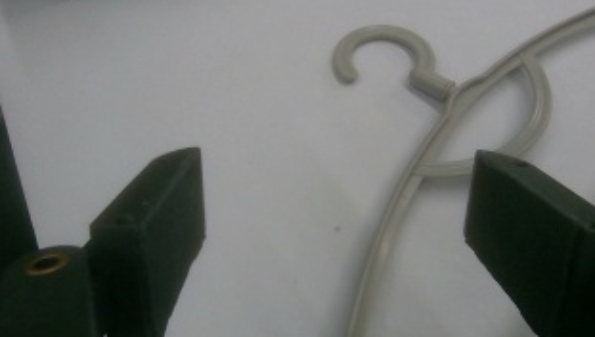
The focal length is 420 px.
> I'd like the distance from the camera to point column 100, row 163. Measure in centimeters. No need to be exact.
24
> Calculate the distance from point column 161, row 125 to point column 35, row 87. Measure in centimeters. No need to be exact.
9
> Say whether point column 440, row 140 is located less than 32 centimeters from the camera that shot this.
yes
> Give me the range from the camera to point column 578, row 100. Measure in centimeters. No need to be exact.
25
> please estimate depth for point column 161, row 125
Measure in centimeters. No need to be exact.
25
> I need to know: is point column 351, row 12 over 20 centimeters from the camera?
yes
